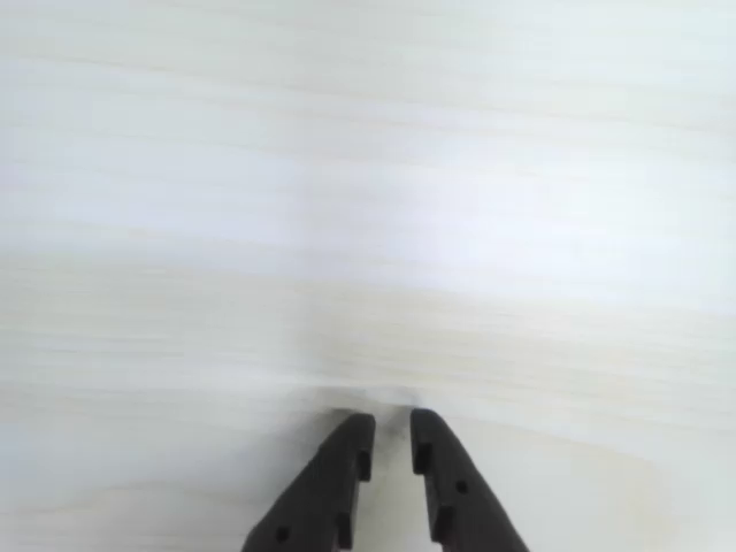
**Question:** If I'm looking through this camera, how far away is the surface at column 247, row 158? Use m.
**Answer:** about 0.127 metres

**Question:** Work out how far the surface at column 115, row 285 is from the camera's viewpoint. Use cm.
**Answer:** about 12.8 centimetres

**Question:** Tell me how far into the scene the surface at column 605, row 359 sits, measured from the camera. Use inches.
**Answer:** about 5.0 inches

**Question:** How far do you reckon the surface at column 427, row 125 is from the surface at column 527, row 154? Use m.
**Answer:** about 0.033 metres

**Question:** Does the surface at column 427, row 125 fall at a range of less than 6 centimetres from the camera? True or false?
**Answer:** false

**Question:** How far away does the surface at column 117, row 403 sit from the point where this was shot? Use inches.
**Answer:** about 5.1 inches

